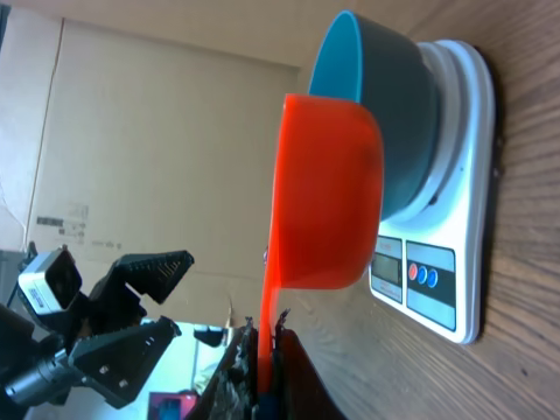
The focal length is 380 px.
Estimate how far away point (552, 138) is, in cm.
21.1
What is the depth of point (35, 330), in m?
0.39
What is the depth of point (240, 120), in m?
1.11
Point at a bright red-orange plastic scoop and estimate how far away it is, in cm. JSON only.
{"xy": [329, 153], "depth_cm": 9.3}
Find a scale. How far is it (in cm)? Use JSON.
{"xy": [425, 267], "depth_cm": 28.5}
